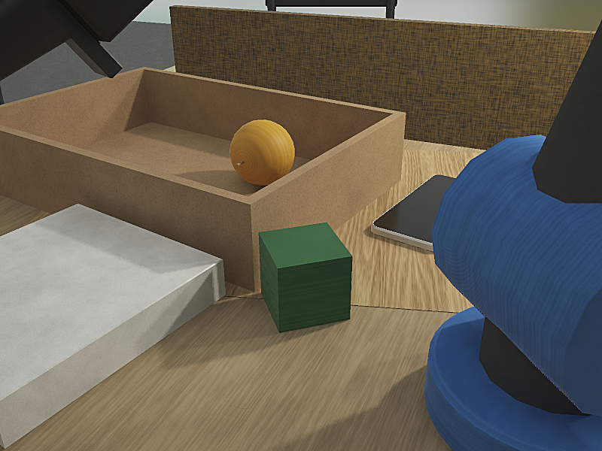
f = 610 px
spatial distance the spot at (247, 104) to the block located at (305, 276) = 37.1 cm
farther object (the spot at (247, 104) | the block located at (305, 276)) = the spot at (247, 104)
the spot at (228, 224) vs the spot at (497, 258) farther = the spot at (228, 224)
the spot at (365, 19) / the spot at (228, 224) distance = 64.4 cm
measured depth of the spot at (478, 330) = 37.1 cm
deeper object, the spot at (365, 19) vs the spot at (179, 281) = the spot at (365, 19)
